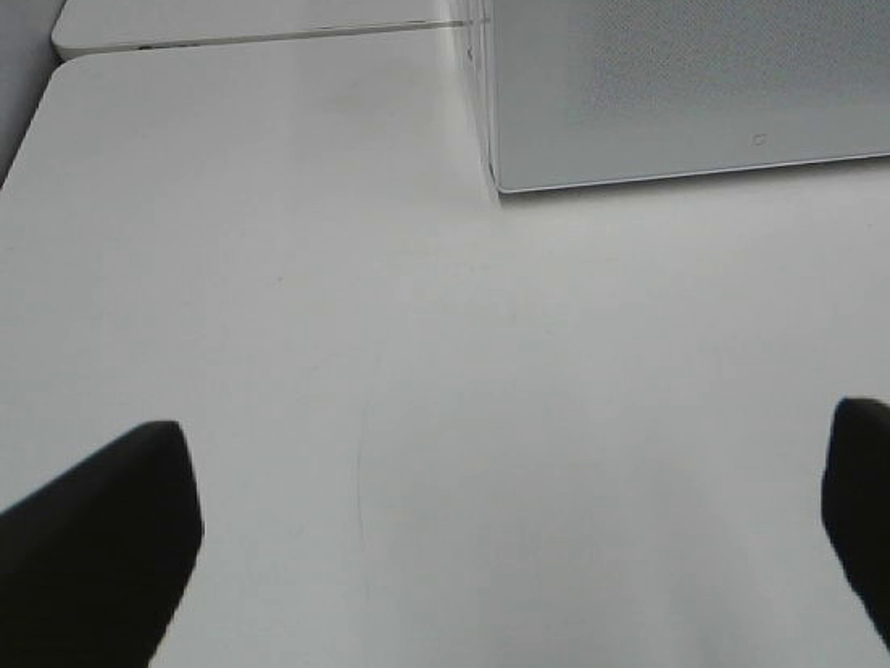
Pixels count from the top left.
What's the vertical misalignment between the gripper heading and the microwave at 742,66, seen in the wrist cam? up by 3.6 centimetres
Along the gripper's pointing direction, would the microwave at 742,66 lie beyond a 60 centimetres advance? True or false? false
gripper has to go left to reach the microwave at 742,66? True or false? false
